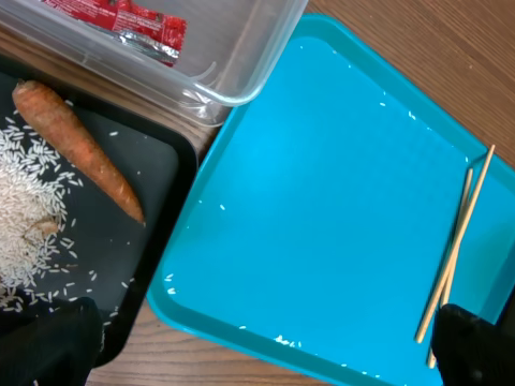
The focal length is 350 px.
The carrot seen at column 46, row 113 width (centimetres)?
2.3
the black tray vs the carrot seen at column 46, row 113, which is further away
black tray
